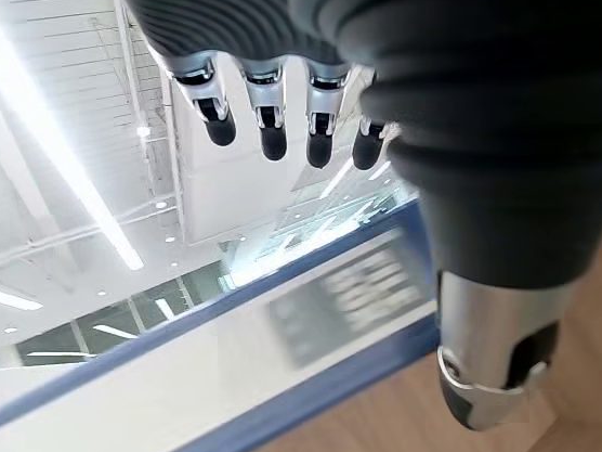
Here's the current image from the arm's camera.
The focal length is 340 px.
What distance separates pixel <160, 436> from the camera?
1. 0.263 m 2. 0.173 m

2

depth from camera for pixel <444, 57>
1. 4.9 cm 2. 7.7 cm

1

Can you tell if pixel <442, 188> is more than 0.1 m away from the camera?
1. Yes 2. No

2

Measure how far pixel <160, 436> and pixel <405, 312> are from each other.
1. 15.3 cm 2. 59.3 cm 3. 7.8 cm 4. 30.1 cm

1

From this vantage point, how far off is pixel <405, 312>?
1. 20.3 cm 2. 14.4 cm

1

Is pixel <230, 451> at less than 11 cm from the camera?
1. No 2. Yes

1

